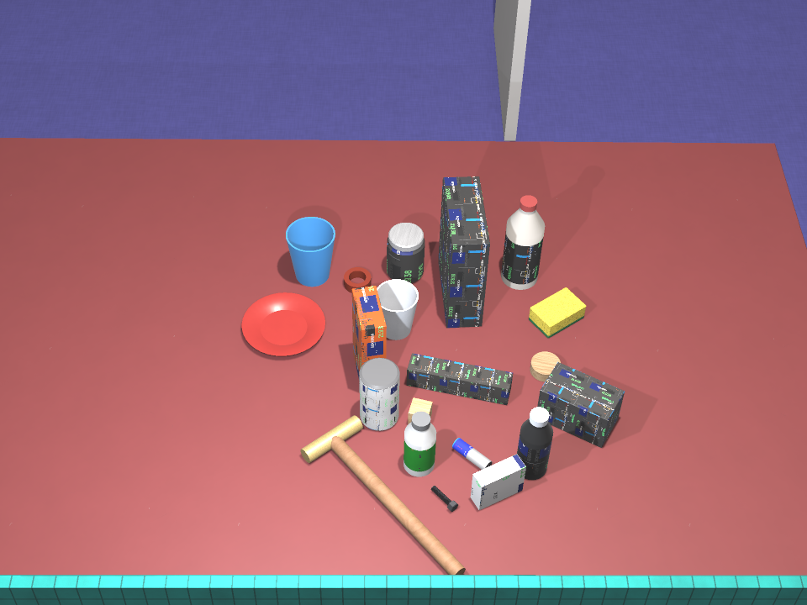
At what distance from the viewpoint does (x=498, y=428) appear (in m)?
2.150

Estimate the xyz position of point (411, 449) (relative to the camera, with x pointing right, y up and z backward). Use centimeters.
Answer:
(1.3, -23.5, -203.0)

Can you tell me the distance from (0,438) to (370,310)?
65.4 cm

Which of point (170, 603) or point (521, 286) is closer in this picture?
point (170, 603)

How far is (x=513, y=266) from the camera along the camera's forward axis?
2320 mm

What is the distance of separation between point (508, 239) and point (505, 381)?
27.7cm

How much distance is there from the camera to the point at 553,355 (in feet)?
7.311

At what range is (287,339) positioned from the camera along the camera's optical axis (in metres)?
2.266

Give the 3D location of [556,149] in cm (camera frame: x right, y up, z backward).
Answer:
(31.7, 31.5, -262.0)

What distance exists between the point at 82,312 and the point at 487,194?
0.817 metres

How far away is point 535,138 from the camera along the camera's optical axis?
3789 mm

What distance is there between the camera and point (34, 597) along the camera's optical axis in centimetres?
176.4

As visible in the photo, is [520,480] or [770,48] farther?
[770,48]

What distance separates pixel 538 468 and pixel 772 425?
42.7 cm

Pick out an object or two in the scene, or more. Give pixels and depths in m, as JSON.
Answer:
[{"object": "bottle", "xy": [419, 445], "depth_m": 2.016}]

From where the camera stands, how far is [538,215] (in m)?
2.260

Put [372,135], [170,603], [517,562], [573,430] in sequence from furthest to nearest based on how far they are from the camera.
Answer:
[372,135] → [573,430] → [517,562] → [170,603]

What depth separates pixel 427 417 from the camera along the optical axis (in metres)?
2.007
